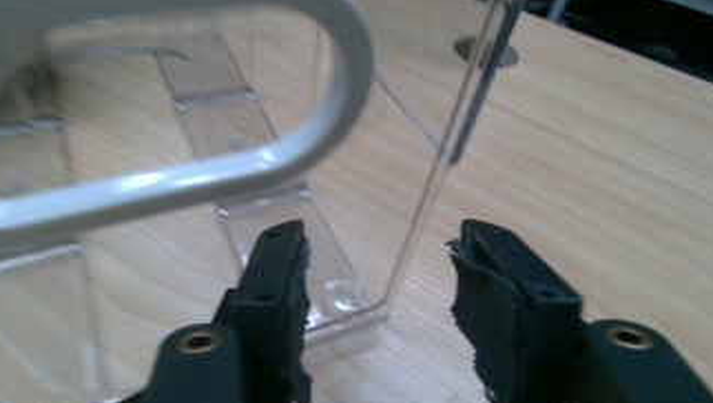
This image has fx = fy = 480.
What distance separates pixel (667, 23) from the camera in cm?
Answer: 183.4 cm
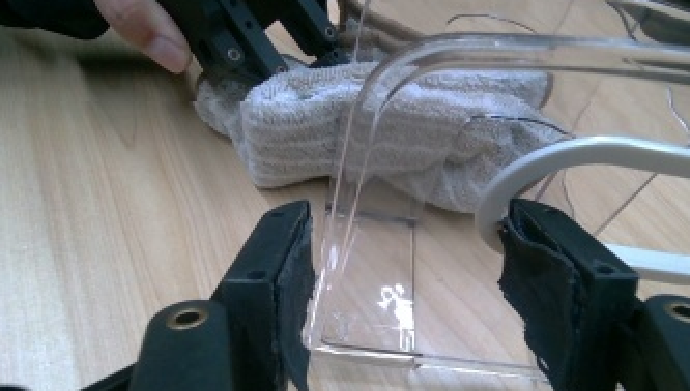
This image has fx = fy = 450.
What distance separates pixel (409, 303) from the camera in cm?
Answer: 20.4 cm
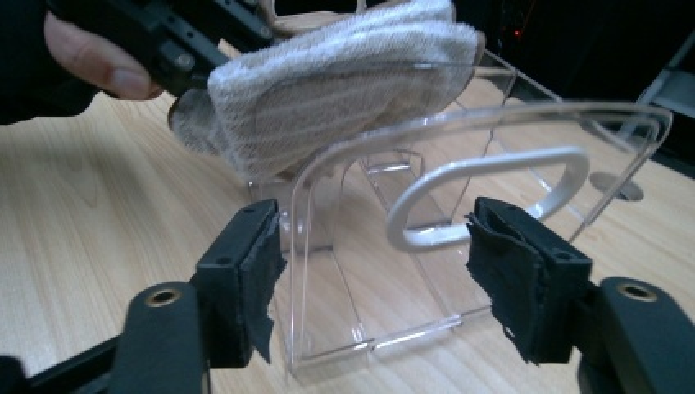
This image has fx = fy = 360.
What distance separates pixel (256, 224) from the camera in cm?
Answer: 8.4 cm
